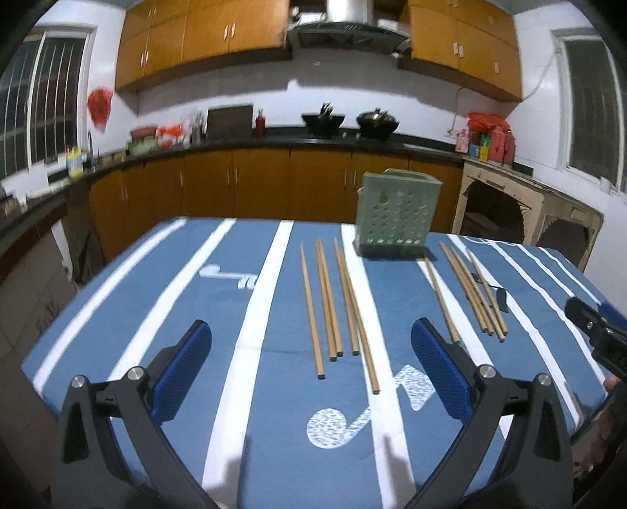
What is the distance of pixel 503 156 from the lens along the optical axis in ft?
4.684

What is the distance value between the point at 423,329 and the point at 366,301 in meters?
0.211

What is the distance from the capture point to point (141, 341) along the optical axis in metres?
0.214

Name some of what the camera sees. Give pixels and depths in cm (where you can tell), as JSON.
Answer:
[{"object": "green holder", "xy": [395, 213], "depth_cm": 37.4}, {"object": "desk", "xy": [188, 297], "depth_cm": 29.4}, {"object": "dark stone worktop", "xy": [274, 139], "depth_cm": 147.5}, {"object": "chopsticks", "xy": [332, 305], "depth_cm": 29.5}, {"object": "steel extractor hood", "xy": [346, 23]}]

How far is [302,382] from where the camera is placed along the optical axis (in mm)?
201

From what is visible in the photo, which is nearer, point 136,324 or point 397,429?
point 397,429

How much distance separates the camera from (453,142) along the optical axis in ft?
5.785

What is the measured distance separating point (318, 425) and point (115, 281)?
0.376 m

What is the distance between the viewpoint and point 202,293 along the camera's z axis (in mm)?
305

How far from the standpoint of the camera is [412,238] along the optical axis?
40.2 centimetres

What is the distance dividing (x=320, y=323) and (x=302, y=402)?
10.4 cm

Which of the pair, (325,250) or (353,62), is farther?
(353,62)

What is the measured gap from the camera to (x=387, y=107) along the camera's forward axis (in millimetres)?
1686

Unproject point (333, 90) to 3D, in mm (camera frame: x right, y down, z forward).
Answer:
(169, -1366, 1646)

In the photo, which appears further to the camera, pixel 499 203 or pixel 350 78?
pixel 350 78

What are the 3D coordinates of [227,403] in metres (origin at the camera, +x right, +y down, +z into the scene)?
(-0.075, 0.131, 0.174)

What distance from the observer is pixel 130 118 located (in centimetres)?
161.7

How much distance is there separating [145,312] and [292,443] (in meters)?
0.244
